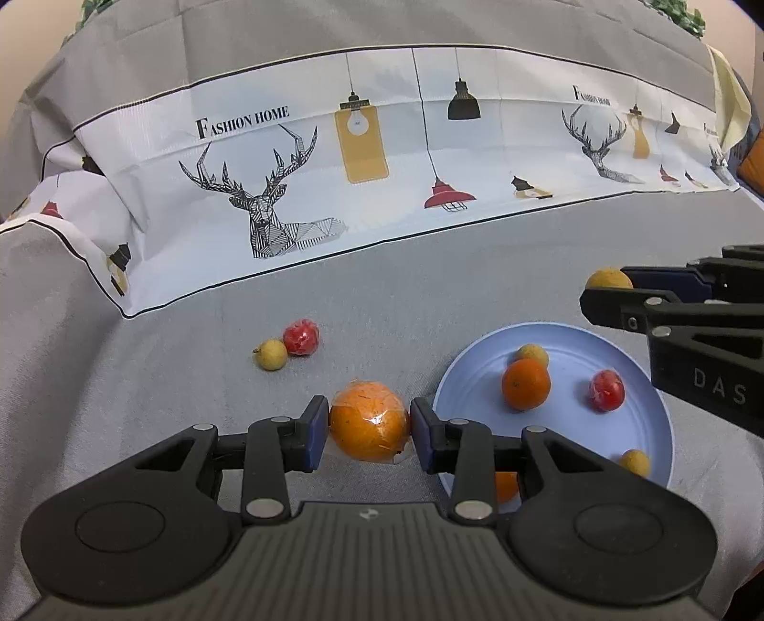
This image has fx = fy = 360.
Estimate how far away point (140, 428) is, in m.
0.258
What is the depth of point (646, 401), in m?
0.225
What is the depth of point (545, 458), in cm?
7.6
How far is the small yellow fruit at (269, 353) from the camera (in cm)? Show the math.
Physical span ≈ 2.7 cm
Edge pixels: (263, 342), (279, 369)
Apparent span = √((279 − 263)² + (369 − 342)²) = 31 px
Depth = focal length × physical span / apparent span = 360 × 2.7 / 31 = 31.4 cm
